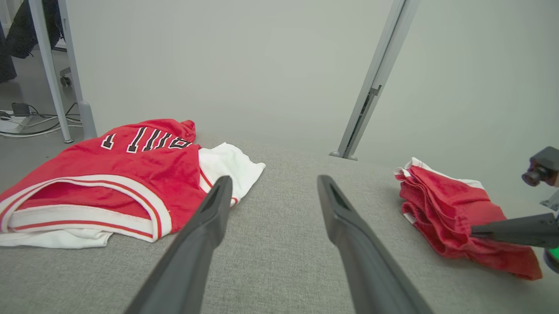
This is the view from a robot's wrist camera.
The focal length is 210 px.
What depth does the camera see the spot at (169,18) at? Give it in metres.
Roughly 0.635 m from the viewpoint.
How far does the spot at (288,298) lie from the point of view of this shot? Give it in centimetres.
18.5 cm from the camera.
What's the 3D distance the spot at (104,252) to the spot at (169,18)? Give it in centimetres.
About 68.7 cm, straight-line.
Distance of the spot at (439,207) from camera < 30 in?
Yep.
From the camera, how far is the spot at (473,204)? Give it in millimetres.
That's 291 mm.
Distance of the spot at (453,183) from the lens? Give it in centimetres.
The depth is 32.3 cm.
